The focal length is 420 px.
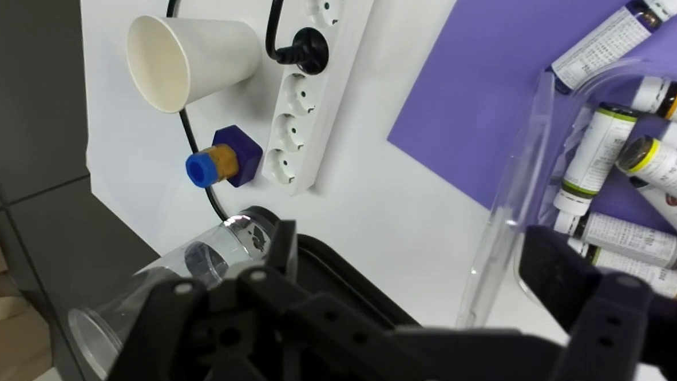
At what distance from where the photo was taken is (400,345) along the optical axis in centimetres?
8.2

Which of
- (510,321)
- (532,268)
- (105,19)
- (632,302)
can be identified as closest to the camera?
(632,302)

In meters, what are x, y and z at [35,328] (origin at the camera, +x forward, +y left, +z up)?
(1.452, 1.058, -0.482)

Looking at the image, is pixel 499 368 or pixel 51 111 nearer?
pixel 499 368

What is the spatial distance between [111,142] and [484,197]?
2.077 feet

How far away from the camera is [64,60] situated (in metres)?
1.153

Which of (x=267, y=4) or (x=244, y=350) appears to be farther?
(x=267, y=4)

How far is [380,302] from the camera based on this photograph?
0.498m

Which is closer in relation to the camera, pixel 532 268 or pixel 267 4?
pixel 532 268

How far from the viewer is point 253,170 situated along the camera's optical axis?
526 millimetres

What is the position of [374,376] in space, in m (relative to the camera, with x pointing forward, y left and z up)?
(0.073, -0.006, -0.032)

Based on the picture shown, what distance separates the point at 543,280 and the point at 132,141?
0.683 m

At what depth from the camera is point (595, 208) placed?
327 mm

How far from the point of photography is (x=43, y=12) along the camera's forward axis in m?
1.108

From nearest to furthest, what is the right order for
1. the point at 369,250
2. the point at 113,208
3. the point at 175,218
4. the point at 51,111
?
the point at 369,250
the point at 175,218
the point at 113,208
the point at 51,111

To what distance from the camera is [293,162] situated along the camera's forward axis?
0.444 metres

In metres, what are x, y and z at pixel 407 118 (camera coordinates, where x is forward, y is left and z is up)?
(0.391, -0.064, 0.067)

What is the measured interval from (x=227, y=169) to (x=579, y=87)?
0.363m

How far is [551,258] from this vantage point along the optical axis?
0.139m

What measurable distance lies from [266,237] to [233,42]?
0.238 m

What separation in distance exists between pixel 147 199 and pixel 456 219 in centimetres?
55.4

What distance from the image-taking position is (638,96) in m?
0.272

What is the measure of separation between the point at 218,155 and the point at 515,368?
44.8 centimetres
